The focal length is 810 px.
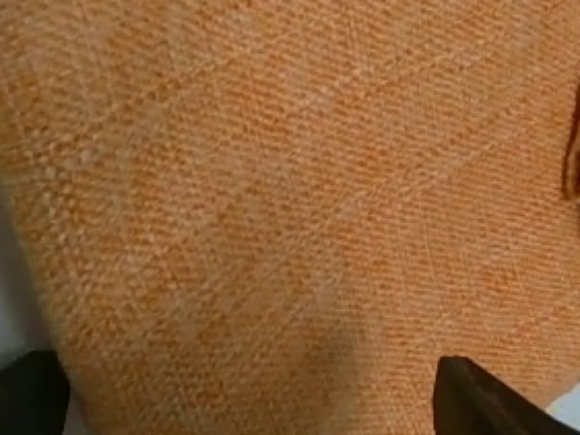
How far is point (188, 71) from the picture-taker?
0.137 meters

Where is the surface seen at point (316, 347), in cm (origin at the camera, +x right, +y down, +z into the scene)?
(0.5, 2.7, 16.7)

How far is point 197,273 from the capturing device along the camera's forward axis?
14.4cm

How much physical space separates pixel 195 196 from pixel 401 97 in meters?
0.052

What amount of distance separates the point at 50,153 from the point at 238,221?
39 millimetres

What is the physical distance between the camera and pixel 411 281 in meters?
0.183

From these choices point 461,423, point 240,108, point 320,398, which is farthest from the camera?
point 320,398

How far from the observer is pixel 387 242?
0.578 ft

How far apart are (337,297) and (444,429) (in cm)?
4.2

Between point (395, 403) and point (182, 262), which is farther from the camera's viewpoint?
point (395, 403)

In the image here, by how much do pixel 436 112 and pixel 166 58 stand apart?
0.066 m

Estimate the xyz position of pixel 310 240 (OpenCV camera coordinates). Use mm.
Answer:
(4, 5, 163)

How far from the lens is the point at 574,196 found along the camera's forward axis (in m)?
0.208

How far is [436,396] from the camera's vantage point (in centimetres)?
14.6

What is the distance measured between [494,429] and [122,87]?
76mm

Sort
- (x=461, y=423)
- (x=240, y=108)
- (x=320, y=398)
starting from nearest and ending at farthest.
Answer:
(x=461, y=423), (x=240, y=108), (x=320, y=398)

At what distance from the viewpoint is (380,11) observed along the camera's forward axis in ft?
0.522

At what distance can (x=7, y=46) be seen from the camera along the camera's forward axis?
0.384 ft

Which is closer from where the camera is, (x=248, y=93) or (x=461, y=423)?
(x=461, y=423)

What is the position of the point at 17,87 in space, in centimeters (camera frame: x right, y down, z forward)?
(-4.0, -1.9, 11.9)

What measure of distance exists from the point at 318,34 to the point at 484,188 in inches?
2.45

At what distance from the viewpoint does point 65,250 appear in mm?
129
